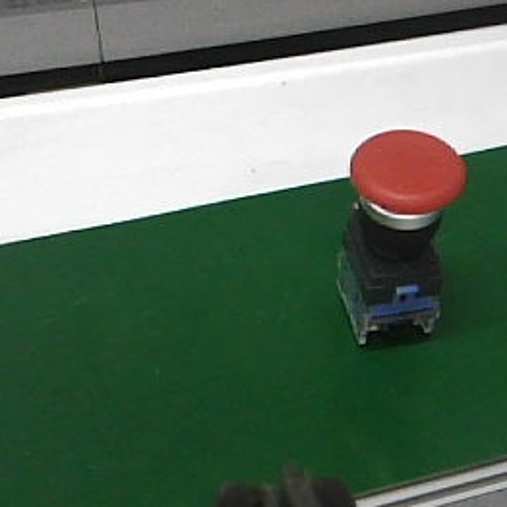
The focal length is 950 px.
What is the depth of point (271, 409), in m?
0.336
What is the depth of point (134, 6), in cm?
52.5
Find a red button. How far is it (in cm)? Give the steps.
Position in the image: (403, 171)
Opposite edges: (351, 172), (465, 172)
Apparent size = 465 − 351 = 114 px
True size ≈ 3.5 cm
Distance = focal length × true size / apparent size = 950 × 3.5 / 114 = 29.2 cm
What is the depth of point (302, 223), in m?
0.393
